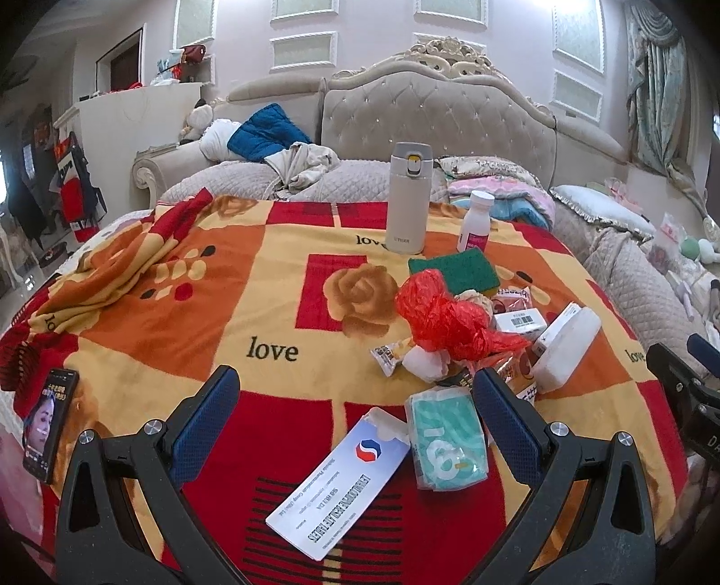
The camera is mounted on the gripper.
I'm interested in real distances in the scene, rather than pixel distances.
Q: dist the point at (398, 343) to the point at (572, 192)? Use a full sentence.
A: The segment joining the point at (398, 343) and the point at (572, 192) has a length of 170.5 centimeters.
Q: Camera-to-point at (398, 343) range? Use a full sentence.
A: The camera sees the point at (398, 343) at a depth of 26.5 centimeters.
Q: Is the distance from the camera to the point at (546, 232) greater than the distance to the point at (361, 488)?
A: yes
Q: Which is nearest the camera out of the point at (143, 416) and the point at (160, 335)? Use a full sentence.
A: Between the point at (143, 416) and the point at (160, 335), the lens is nearest to the point at (143, 416).
Q: How far away from the viewer does the point at (572, 192) sit? Use a full sentence.
A: The photo places the point at (572, 192) at a depth of 120.8 centimeters.
